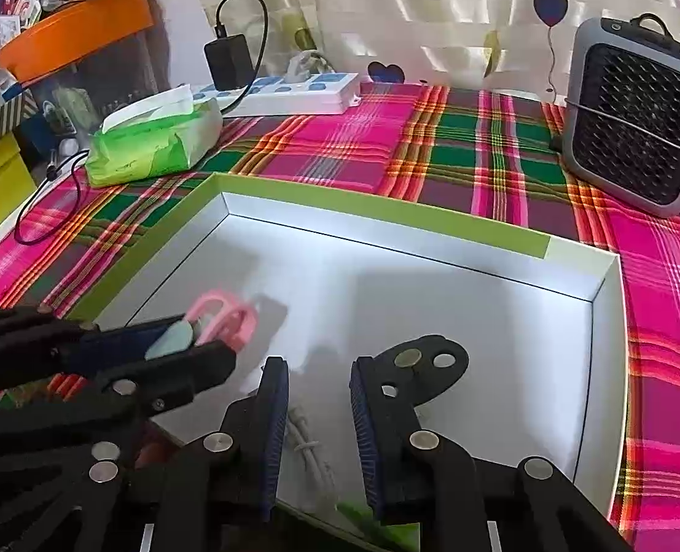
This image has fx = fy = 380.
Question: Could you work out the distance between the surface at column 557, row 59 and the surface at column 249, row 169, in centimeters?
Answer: 35.5 centimeters.

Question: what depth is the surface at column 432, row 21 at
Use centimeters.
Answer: 34.6 centimeters.

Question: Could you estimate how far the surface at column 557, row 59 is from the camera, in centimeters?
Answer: 31.8 centimeters.

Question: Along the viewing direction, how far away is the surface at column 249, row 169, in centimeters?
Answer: 30.3 centimeters.

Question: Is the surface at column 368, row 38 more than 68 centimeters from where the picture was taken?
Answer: No.

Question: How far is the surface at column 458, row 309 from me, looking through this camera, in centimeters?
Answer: 18.0 centimeters.

